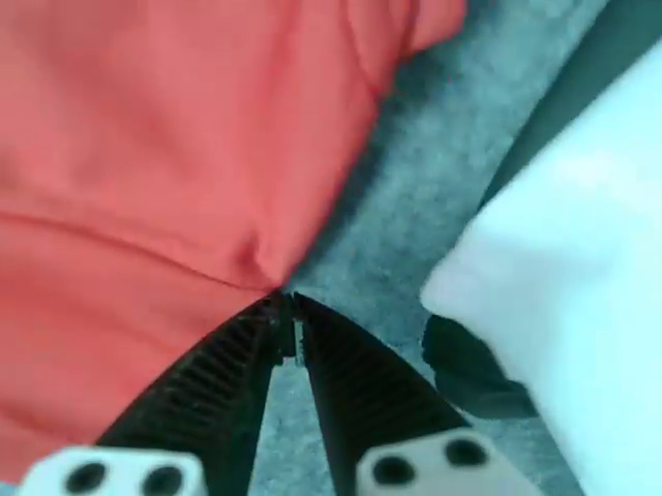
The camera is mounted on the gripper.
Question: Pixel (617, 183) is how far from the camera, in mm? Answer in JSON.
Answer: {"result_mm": 79}

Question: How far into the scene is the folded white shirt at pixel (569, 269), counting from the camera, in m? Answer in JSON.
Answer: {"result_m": 0.079}

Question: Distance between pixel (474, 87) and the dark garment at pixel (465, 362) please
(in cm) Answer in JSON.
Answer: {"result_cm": 6.3}

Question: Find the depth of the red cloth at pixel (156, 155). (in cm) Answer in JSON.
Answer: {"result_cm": 11.4}

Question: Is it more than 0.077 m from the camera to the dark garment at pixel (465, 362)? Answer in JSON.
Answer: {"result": true}

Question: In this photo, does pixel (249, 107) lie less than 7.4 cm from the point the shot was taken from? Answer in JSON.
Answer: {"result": false}

